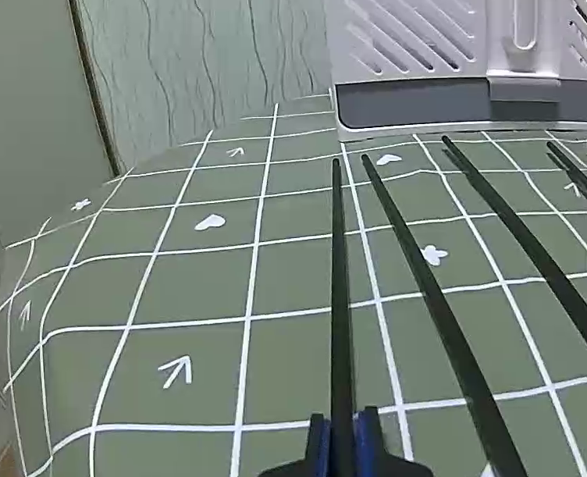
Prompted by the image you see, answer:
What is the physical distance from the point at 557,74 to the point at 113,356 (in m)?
0.319

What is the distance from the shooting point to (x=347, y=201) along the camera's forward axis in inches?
9.49

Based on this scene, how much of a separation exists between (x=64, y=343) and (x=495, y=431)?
0.163m

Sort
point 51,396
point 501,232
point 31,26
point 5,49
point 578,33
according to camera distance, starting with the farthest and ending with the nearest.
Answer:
point 31,26, point 5,49, point 578,33, point 501,232, point 51,396

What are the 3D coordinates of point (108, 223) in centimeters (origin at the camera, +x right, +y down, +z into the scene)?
(-10.4, -1.1, 25.7)

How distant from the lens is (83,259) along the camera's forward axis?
0.229 m

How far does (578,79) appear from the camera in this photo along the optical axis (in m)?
0.284

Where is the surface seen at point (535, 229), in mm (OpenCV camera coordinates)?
(108, -7, 198)

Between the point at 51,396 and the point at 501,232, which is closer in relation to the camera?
the point at 51,396

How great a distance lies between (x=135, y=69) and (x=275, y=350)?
728mm

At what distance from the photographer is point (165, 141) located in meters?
0.816

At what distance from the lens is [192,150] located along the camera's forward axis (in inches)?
13.31

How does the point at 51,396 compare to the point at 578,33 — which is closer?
the point at 51,396

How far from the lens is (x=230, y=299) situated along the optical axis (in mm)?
186

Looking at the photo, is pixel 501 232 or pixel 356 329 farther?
pixel 501 232

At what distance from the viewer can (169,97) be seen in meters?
0.768

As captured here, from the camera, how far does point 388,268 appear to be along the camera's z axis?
0.189m

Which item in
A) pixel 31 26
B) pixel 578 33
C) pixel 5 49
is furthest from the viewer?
pixel 31 26

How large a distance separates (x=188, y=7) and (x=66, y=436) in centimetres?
69.0

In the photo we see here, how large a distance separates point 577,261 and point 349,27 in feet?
0.637

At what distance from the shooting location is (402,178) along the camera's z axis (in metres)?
0.256

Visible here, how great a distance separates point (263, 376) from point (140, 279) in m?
0.086

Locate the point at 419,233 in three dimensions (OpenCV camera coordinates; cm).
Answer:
(5.5, -0.3, 20.7)
